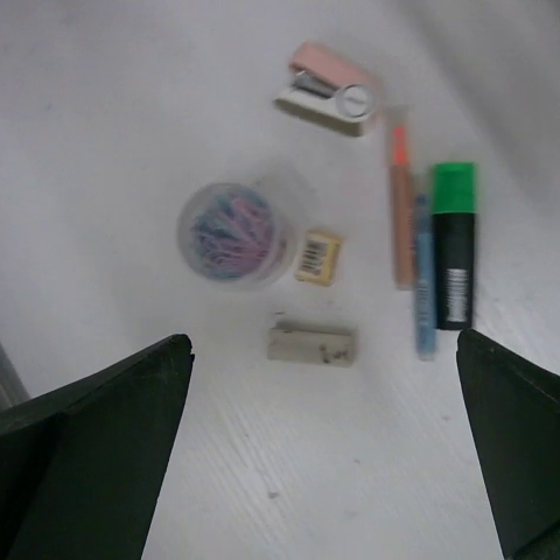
If this photo were mirrored left-to-right, would the grey eraser located at (x=310, y=342) appear on the right or left of the blue pen located at (x=425, y=280)? Format: JSON
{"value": "right"}
Slicing the image top to bottom at a point between the blue pen located at (x=425, y=280) and the grey eraser located at (x=310, y=342), would the grey eraser located at (x=310, y=342) be in the right or left half? Format: JSON
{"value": "left"}
After spinning the image half a turn, is the orange pen located at (x=401, y=203) on the right-hand side? Format: JSON
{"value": "no"}
When listing objects in order starting from the image's left edge, does the orange pen located at (x=401, y=203) come after or before the gripper? Format: JSON
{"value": "after"}
